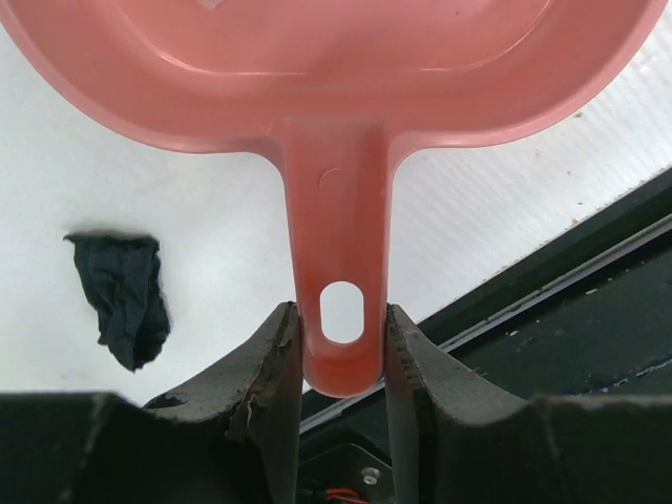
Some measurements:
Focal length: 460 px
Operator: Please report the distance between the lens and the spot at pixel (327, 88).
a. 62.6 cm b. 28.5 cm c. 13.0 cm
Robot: c. 13.0 cm
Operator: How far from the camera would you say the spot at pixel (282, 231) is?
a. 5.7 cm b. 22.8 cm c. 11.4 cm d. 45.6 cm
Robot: b. 22.8 cm
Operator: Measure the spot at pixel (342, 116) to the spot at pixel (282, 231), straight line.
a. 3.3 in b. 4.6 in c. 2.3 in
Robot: b. 4.6 in
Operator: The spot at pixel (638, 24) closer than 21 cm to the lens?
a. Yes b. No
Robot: a. Yes
